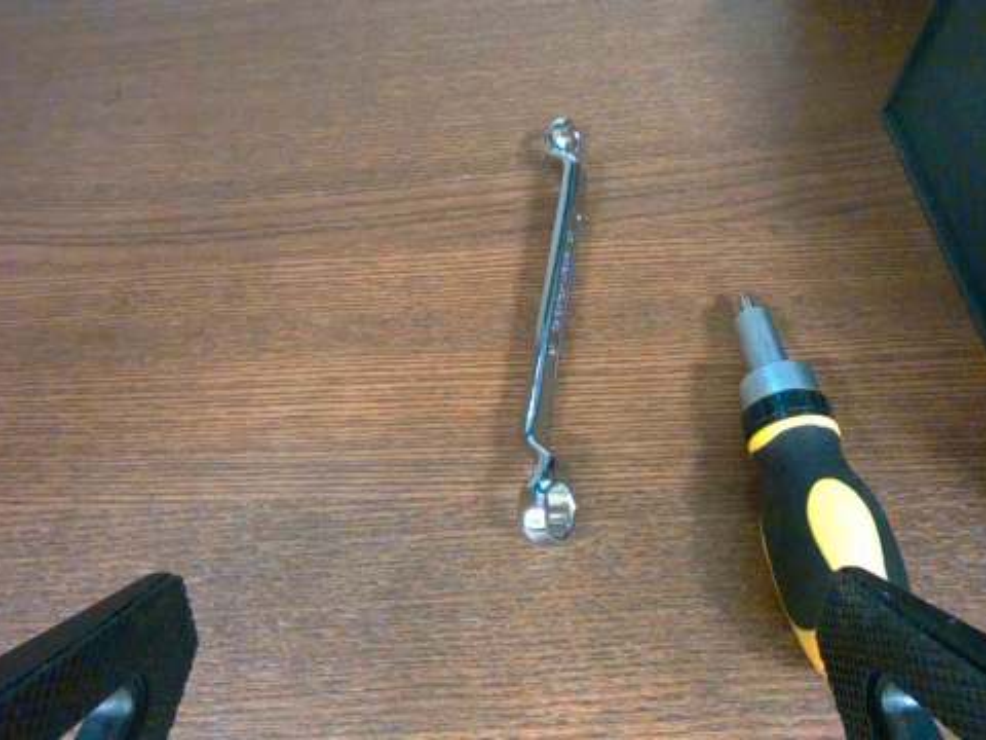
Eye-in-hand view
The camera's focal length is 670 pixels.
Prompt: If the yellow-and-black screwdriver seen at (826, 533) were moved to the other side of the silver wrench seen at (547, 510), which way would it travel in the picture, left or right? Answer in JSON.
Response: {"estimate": "left"}

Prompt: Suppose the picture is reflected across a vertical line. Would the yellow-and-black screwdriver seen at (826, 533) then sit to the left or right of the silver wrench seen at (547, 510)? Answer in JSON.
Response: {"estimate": "left"}

